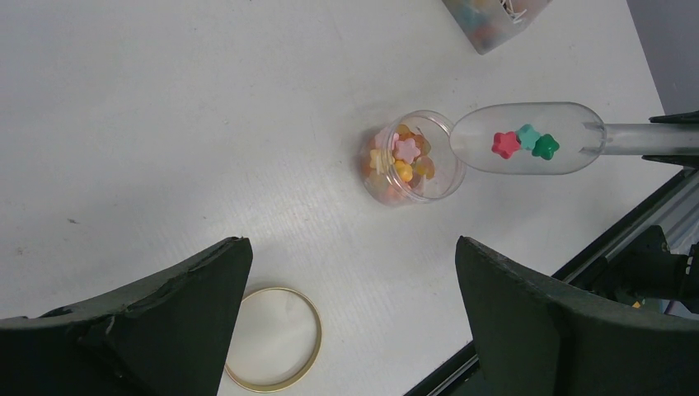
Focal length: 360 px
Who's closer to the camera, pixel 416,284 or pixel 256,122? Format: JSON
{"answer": "pixel 256,122"}
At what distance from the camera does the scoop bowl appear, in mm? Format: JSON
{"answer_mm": 273}
